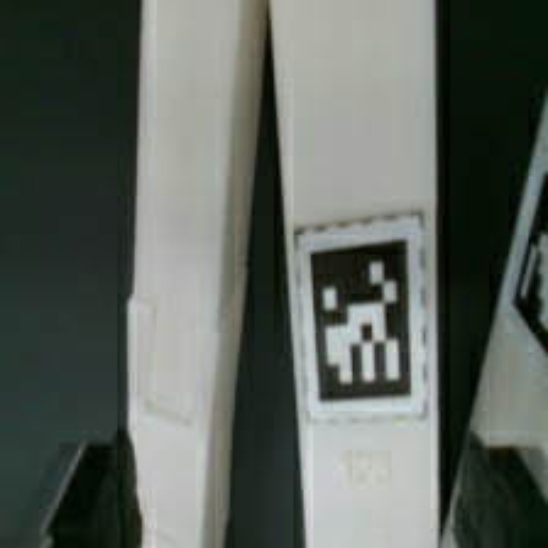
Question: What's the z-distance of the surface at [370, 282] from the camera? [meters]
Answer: Approximately 0.081 meters.

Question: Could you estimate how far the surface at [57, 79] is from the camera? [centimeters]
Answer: That's 11.6 centimeters.

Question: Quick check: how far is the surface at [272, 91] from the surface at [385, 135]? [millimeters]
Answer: They're about 40 millimeters apart.

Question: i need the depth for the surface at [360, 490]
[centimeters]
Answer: 8.9 centimeters or so.

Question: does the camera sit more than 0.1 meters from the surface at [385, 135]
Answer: No.

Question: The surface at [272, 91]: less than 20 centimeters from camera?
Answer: Yes.

